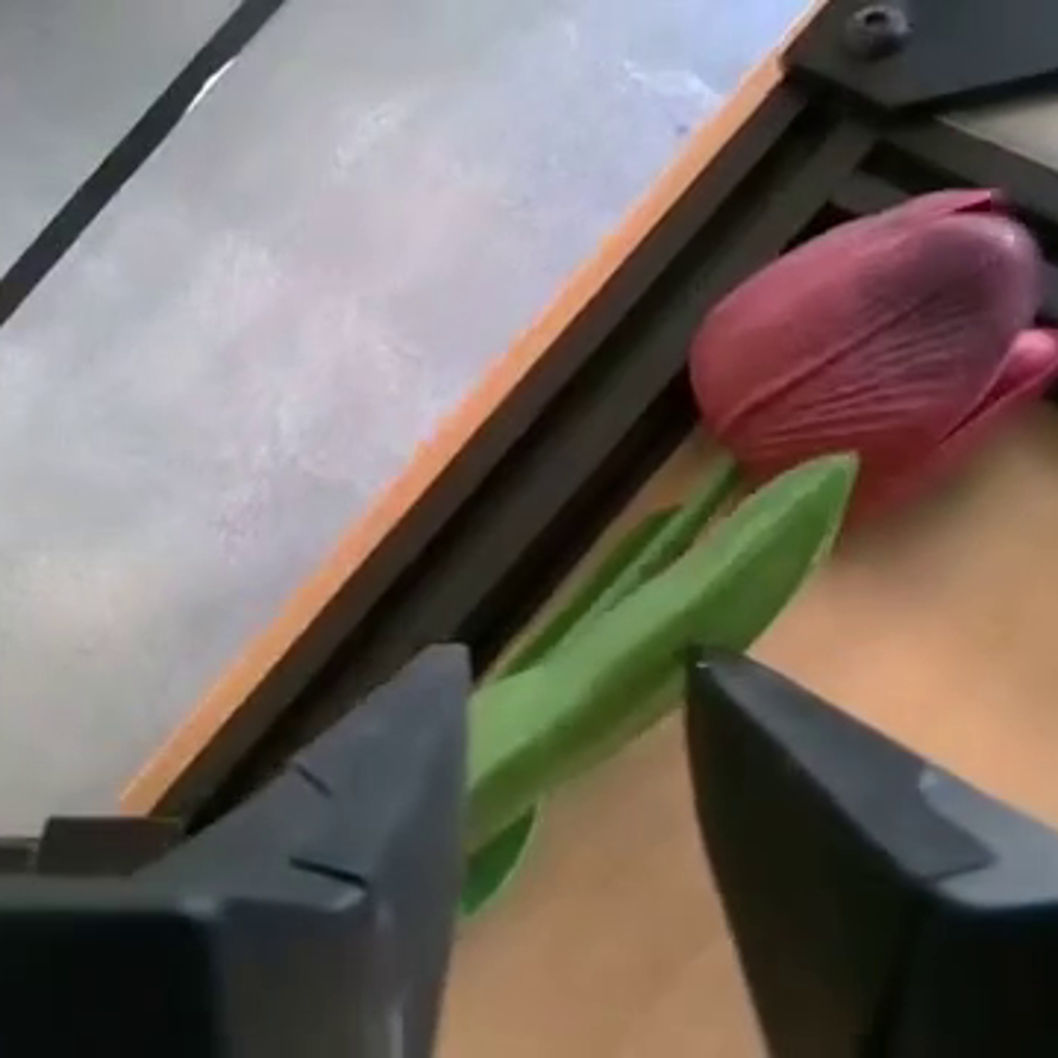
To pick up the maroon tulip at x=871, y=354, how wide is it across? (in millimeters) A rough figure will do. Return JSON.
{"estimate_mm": 50}
